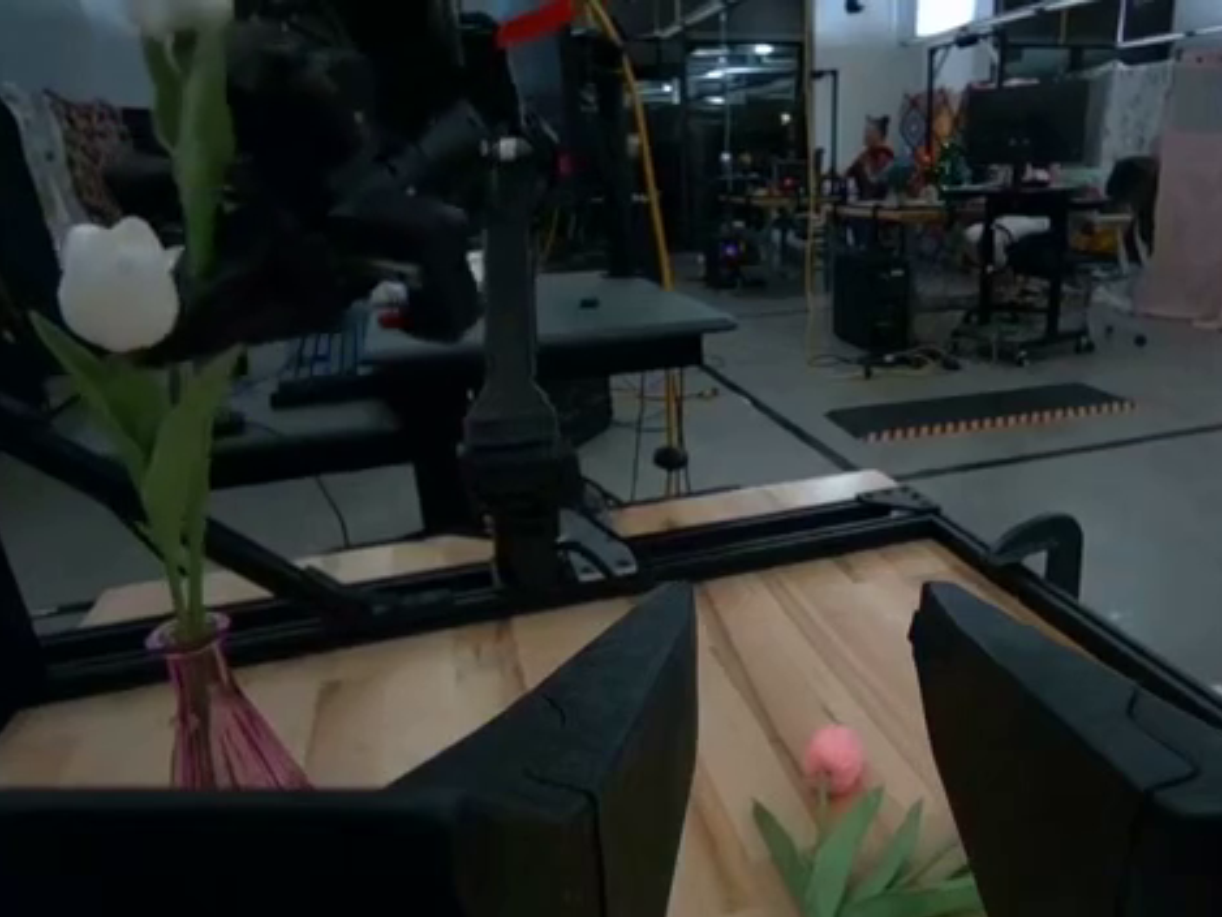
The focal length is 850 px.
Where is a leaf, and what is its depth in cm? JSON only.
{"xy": [835, 858], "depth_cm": 42.0}
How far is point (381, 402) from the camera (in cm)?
101.3
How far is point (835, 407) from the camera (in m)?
3.87
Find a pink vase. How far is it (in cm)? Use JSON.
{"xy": [233, 754], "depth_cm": 39.7}
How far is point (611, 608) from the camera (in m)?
0.67
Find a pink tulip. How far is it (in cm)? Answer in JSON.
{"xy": [835, 759], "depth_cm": 47.7}
